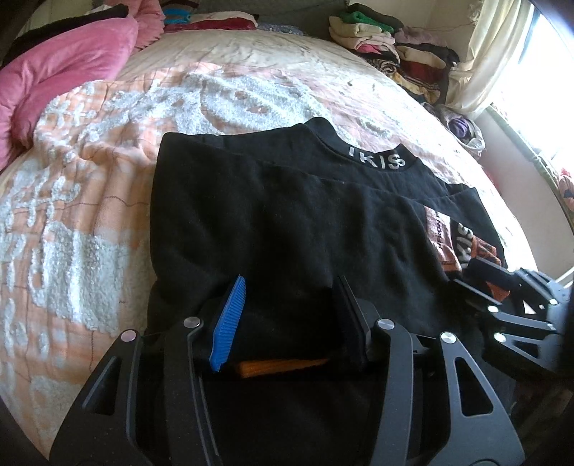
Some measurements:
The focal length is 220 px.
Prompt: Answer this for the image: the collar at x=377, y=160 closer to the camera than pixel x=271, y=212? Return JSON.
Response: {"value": false}

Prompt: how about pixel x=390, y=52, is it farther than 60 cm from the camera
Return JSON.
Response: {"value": true}

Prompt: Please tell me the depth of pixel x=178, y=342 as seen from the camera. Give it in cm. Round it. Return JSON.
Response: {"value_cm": 6}

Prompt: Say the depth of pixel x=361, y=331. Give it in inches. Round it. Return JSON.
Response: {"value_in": 3}

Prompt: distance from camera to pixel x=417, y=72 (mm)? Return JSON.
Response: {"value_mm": 1064}

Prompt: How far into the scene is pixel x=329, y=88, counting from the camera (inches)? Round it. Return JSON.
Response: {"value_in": 15}

